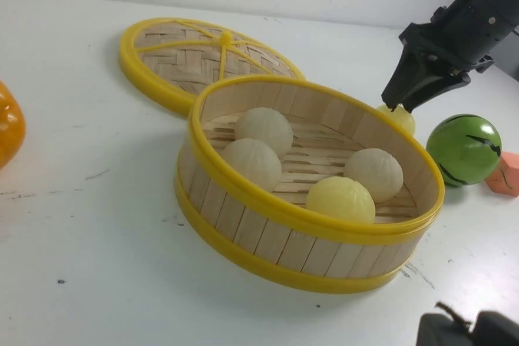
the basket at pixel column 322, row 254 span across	19.2 centimeters
